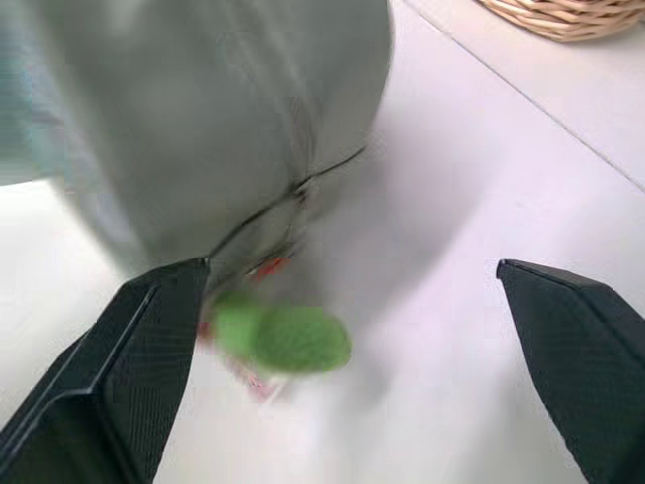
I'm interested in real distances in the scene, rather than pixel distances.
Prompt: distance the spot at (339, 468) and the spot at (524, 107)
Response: 259 mm

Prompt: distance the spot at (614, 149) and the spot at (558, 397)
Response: 266 mm

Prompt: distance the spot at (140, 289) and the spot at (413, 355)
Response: 146 mm

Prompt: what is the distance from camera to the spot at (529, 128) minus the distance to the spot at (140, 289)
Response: 196 mm

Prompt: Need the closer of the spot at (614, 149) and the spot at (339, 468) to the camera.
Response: the spot at (339, 468)

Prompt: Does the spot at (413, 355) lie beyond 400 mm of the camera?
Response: no

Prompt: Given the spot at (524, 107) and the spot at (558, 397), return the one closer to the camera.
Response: the spot at (558, 397)

